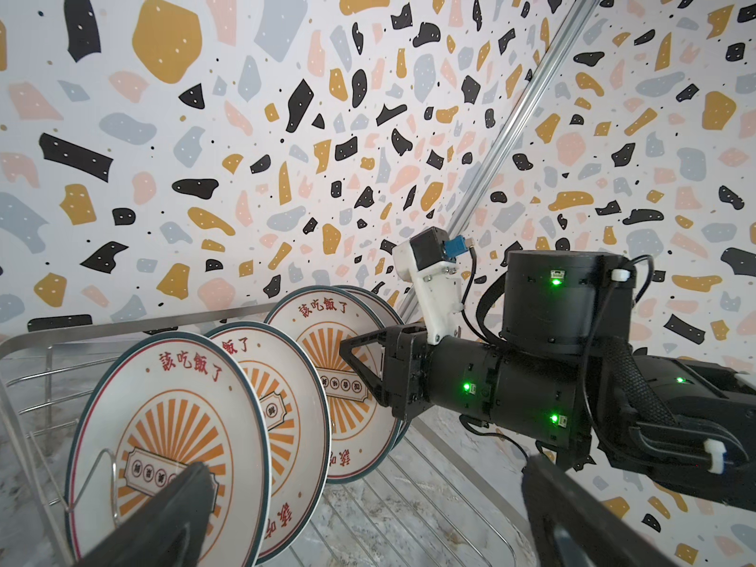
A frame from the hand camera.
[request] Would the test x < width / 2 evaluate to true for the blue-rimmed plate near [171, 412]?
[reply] yes
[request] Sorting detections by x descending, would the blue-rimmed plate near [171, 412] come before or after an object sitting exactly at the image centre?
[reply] after
